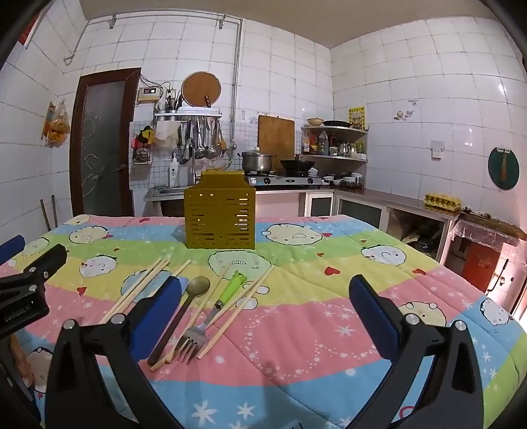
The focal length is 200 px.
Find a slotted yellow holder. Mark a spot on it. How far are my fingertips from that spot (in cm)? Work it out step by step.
Where the fingertips would meet: pixel (266, 272), depth: about 12.9 cm
Slotted yellow holder: pixel (220, 206), depth: about 41.5 cm
Ahead = object depth - fingertip depth = 41.5 - 12.9 = 28.6 cm
Right of the fingertips: about -9.2 cm
Down from the fingertips: about -5.8 cm
Total distance = sqrt(ahead^2 + right^2 + down^2) = sqrt(28.6^2 + (-9.2)^2 + (-5.8)^2) = 30.6 cm
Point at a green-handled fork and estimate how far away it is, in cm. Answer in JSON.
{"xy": [193, 338], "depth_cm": 18.1}
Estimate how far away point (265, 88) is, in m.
1.82
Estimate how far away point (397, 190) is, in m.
1.70
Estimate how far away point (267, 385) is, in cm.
13.3
